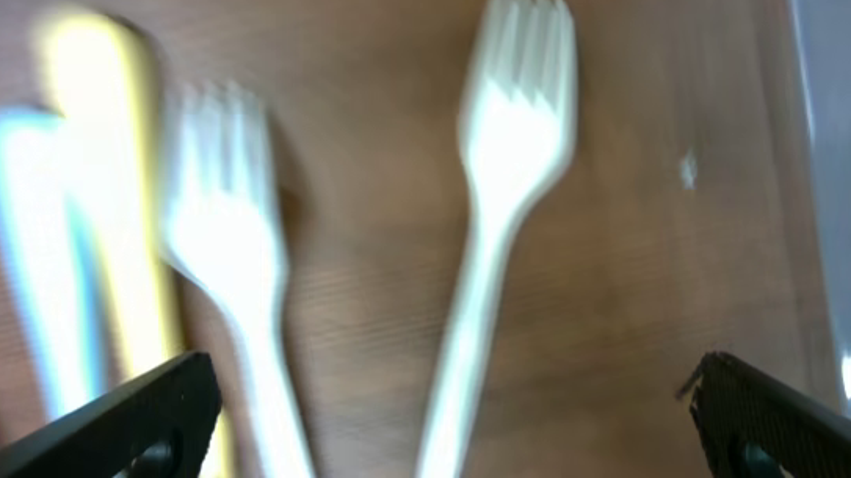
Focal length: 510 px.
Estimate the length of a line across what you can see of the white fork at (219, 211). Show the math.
Real span ≈ 10.4 cm
Endpoints: (201, 91), (252, 427)
Apparent span = √((252 - 201)² + (427 - 91)²) = 340 px
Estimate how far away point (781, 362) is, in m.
0.167
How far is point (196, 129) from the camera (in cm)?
14.2
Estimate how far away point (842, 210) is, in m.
0.161
